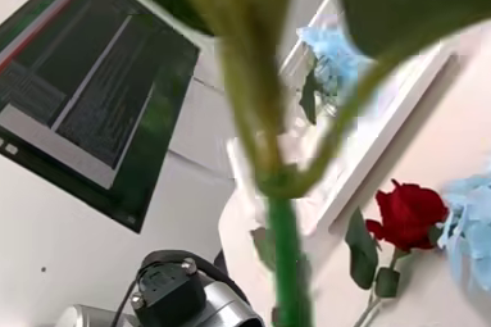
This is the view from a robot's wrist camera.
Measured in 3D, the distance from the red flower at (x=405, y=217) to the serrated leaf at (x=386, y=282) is eight centimetres.
